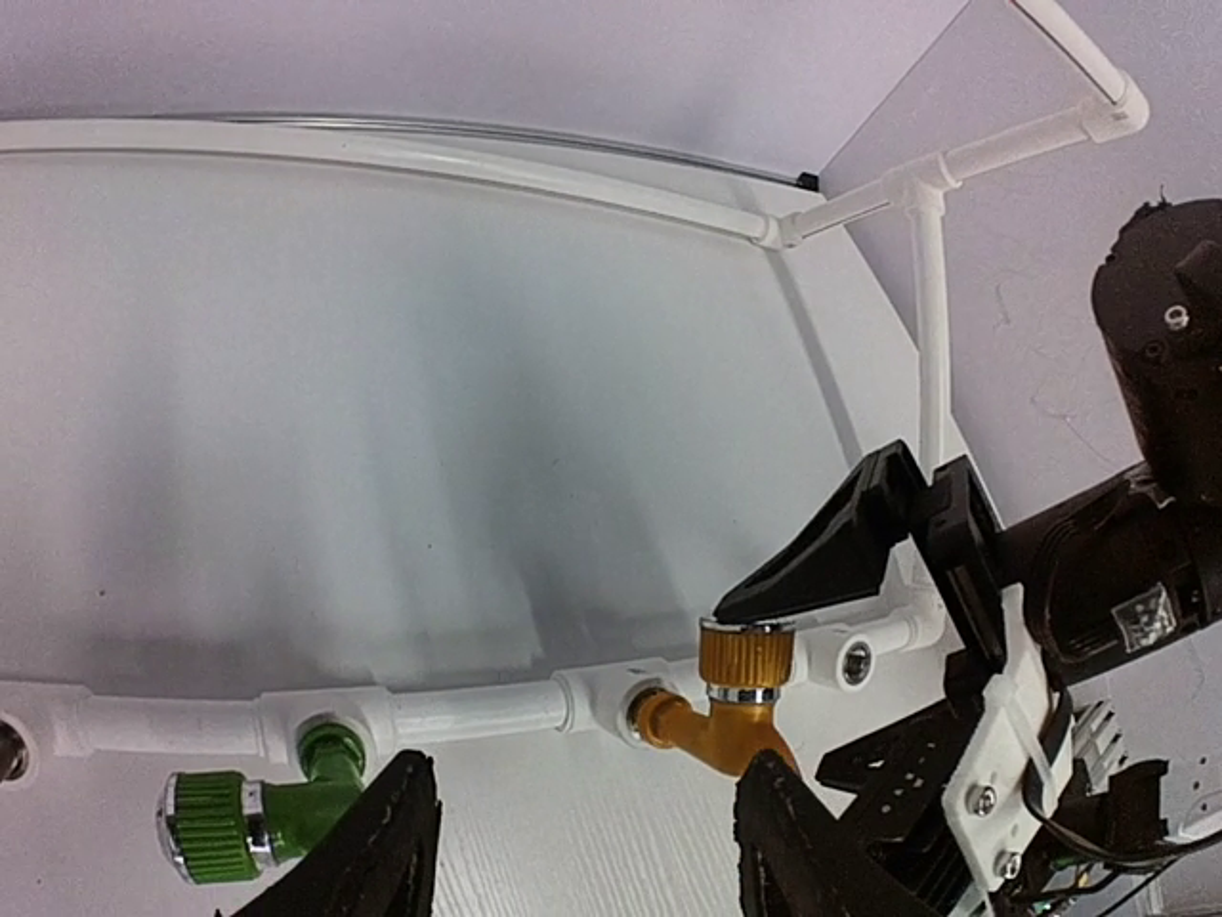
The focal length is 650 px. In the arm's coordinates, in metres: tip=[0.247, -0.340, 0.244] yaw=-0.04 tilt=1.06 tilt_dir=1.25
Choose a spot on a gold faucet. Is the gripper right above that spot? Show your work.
Gold faucet: at (745, 658)
Going straight down, the gripper lands at: (378, 781)
Offset right in the picture ~ 0.108 m
Offset up in the picture ~ 0.047 m
Picture right, in the arm's axes = (cos(yaw), sin(yaw)) = (cos(-0.04), sin(-0.04)) = (0.999, -0.040)
Picture up, in the arm's axes = (-sin(yaw), cos(yaw)) = (0.040, 0.999)
Move = offset right * picture right + offset up * picture up = 0.108 * (0.999, -0.040) + 0.047 * (0.040, 0.999) = (0.110, 0.043) m
Target = tip + move = (0.247, -0.340) + (0.110, 0.043) = (0.357, -0.297) m
Distance to move = sqrt(0.110**2 + 0.043**2) = 0.118 m
Lined up (within 0.02 m)? 0.118 >= 0.02, so no
